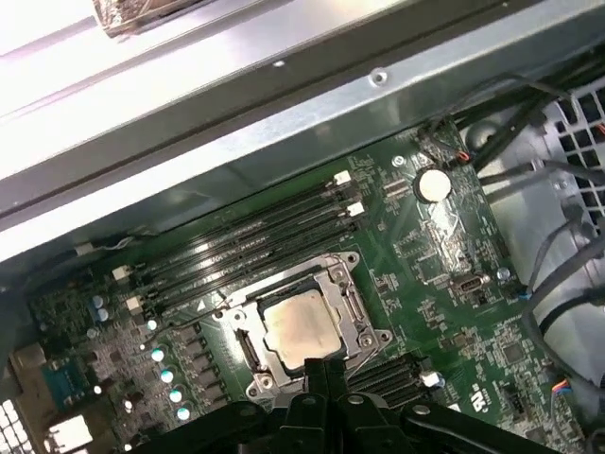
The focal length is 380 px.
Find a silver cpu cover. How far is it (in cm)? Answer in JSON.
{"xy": [303, 312], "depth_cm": 23.6}
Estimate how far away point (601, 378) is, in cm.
24.0
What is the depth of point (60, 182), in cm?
9.3
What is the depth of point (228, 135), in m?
0.094
